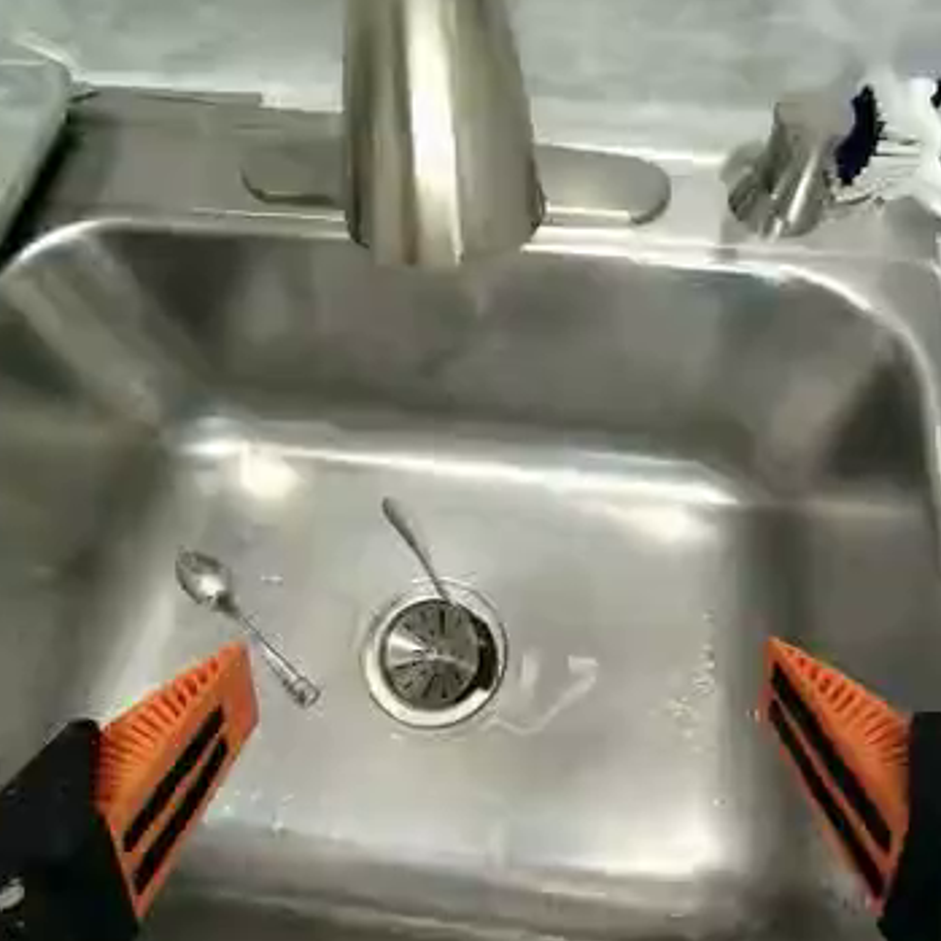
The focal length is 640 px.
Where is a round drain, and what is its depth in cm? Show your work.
Pixel: (438, 648)
Opposite edges: (367, 680), (500, 636)
Apparent size = √((500 - 367)² + (680 - 636)²) = 140 px
True size ≈ 10.8 cm
Depth = focal length · true size / apparent size = 640 · 10.8 / 140 = 49.4 cm
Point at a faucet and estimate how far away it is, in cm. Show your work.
Pixel: (443, 190)
Opposite edges: (346, 52), (516, 52)
Apparent size = 516 - 346 = 170 px
True size ≈ 4.2 cm
Depth = focal length · true size / apparent size = 640 · 4.2 / 170 = 15.8 cm
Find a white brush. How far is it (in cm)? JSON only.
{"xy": [904, 168], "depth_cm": 35.3}
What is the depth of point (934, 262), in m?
0.36
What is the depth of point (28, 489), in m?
0.41
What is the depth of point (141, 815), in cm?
12.7
